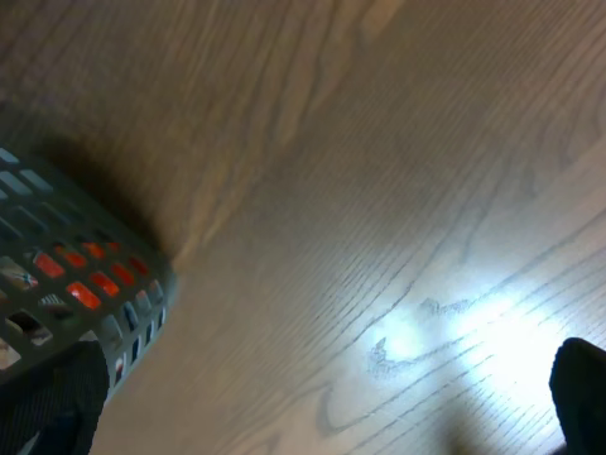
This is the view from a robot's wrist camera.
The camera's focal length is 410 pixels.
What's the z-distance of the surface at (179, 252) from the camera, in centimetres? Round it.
39 centimetres

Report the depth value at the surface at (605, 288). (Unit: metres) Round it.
0.33 metres

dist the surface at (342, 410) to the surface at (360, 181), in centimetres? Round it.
23 centimetres

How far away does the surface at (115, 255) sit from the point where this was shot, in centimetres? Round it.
34 centimetres

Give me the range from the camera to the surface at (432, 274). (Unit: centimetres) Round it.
35 centimetres

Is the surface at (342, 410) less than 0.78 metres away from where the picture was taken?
Yes

